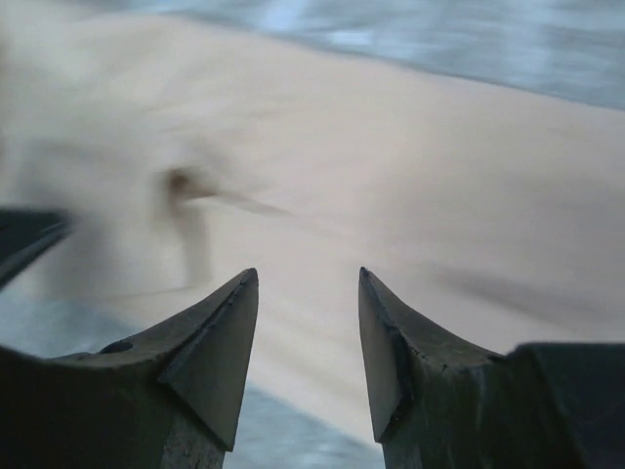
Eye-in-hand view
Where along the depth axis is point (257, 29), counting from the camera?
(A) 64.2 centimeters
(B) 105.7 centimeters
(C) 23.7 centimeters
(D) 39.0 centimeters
(C)

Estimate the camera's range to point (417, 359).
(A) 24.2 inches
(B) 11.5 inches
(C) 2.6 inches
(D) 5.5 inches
(C)

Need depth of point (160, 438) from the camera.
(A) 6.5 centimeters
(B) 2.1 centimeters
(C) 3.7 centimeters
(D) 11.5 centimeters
(A)

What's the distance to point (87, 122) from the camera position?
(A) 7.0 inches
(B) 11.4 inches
(B)

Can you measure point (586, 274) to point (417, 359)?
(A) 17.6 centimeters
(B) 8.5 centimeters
(A)

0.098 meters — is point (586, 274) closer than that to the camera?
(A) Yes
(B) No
(B)

